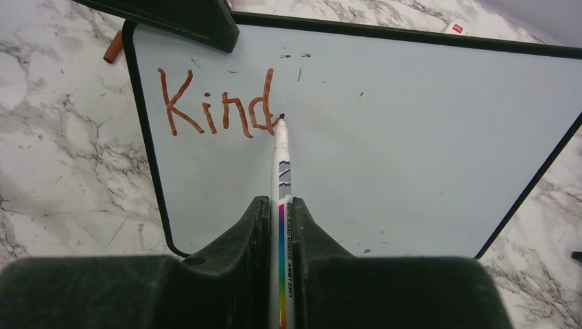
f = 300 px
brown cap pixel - (113,48)
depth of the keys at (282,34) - No keys in this image
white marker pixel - (281,178)
